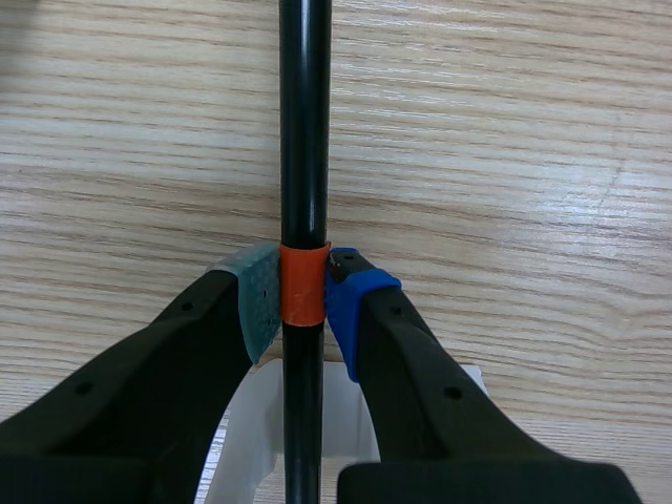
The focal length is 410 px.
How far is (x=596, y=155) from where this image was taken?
114 millimetres

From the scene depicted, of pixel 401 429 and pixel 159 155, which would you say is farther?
pixel 159 155

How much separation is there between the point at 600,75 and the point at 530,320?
0.250 ft

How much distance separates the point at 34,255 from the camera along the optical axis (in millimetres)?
131

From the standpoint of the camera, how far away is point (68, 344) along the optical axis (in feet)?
0.476

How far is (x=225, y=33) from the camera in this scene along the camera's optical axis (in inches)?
4.08

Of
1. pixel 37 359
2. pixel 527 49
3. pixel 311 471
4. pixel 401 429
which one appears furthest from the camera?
pixel 37 359

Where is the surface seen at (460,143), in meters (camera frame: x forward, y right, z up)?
(0.113, 0.032, 0.029)

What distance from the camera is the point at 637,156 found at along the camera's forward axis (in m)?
0.114

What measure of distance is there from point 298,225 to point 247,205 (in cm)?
2.5

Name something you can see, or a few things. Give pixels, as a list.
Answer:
- orange band (303, 285)

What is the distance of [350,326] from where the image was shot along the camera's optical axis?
0.322ft

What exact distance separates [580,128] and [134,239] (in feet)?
0.440

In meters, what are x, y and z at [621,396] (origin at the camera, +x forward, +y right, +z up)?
(0.150, 0.103, -0.054)

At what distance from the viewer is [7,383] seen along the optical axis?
0.153 metres

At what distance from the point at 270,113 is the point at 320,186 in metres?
0.027

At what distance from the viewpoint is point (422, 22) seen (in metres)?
0.101

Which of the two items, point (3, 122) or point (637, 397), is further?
point (637, 397)
